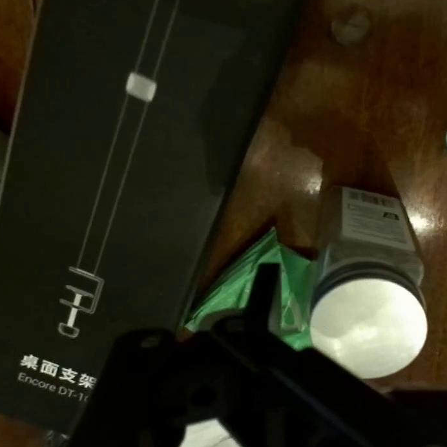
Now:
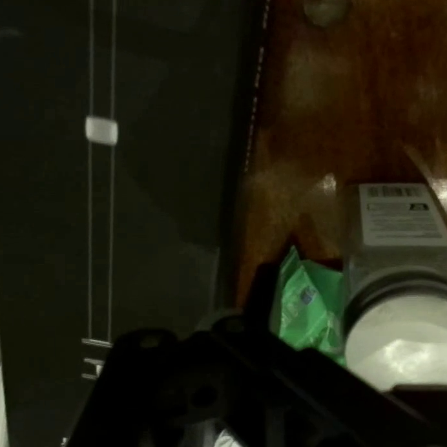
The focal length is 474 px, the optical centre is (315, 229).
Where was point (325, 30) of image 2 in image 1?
[344, 48]
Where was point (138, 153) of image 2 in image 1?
[167, 114]
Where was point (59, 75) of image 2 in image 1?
[115, 31]
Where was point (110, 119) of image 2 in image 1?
[151, 79]
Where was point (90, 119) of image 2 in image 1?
[133, 75]
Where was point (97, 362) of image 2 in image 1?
[78, 291]
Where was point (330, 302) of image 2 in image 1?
[294, 284]
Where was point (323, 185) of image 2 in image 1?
[310, 181]
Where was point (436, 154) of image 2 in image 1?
[413, 175]
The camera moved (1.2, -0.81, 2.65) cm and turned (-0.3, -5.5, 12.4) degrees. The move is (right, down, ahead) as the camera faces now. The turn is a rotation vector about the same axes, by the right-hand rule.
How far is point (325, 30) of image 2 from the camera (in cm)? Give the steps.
Same point in image 1: (344, 48)
Lens distortion: small
Without the rotation = (344, 48) rotated by (0.3, 5.5, -12.4) degrees = (349, 37)
Shift in x = 349 − 325 = 24 px
Pixels from centre = 349 − 315 = 34 px
Depth = (focal length × move right − pixels from centre × move ahead) / shift = (474 × 1.2 − 34 × 2.65) / 24 = (568.8 − 90.1) / 24 = 478.7 / 24 = 19.9 cm
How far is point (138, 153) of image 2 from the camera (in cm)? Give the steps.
Same point in image 1: (167, 114)
Lens distortion: small
Without the rotation = (167, 114) rotated by (0.3, 5.5, -12.4) degrees = (194, 143)
Shift in x = 194 − 138 = 56 px
Pixels from centre = 194 − 315 = -121 px
Depth = (focal length × move right − pixels from centre × move ahead) / shift = (474 × 1.2 − (-121) × 2.65) / 56 = (568.8 − (-320.65)) / 56 = 889.45 / 56 = 15.9 cm
